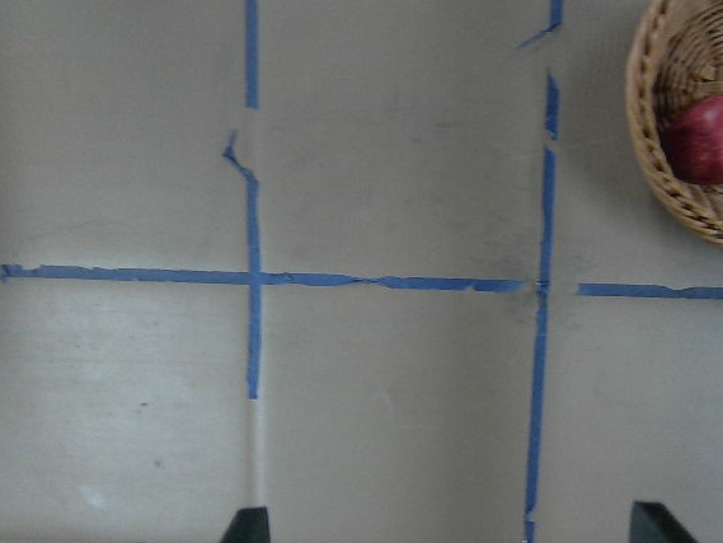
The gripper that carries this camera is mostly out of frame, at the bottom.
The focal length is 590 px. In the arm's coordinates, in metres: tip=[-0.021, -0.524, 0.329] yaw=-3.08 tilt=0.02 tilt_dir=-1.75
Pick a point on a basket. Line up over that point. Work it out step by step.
Basket: at (698, 50)
Where the gripper would land: (417, 345)
Error right in the picture ≈ 0.220 m
Error up in the picture ≈ 0.229 m
Picture right, in the arm's axes = (cos(yaw), sin(yaw)) = (cos(-3.08), sin(-3.08)) = (-0.998, -0.062)
Picture up, in the arm's axes = (-sin(yaw), cos(yaw)) = (0.062, -0.998)
Move = error right × picture right + error up × picture up = 0.220 × (-0.998, -0.062) + 0.229 × (0.062, -0.998) = (-0.205, -0.242) m
Target = tip + move = (-0.021, -0.524) + (-0.205, -0.242) = (-0.226, -0.766) m
Distance to move = √((-0.205)² + (-0.242)²) = 0.317 m
Lined up to begin with (within 0.02 m)? 0.317 ≥ 0.02, so no
